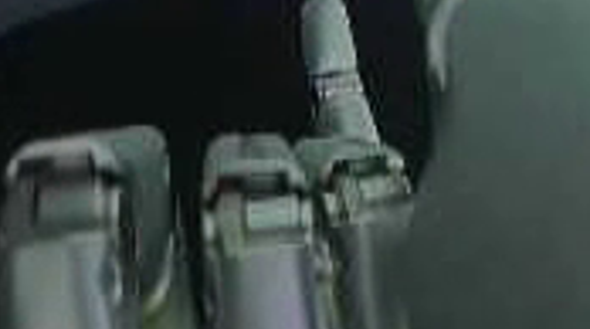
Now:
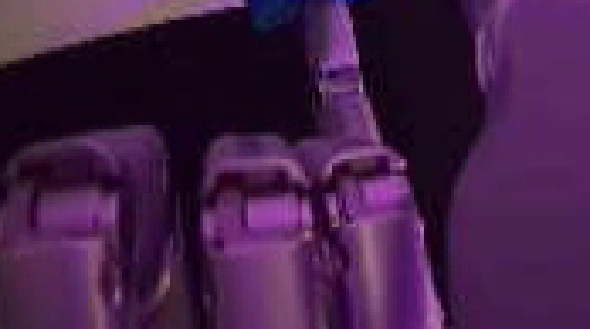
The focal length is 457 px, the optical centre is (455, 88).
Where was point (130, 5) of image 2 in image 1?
out of view
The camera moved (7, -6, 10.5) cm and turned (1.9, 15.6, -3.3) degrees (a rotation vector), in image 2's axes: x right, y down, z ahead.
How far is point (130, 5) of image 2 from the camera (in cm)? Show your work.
Same point in image 1: out of view, so can't triangulate
Estimated depth ≈ 12.4 cm
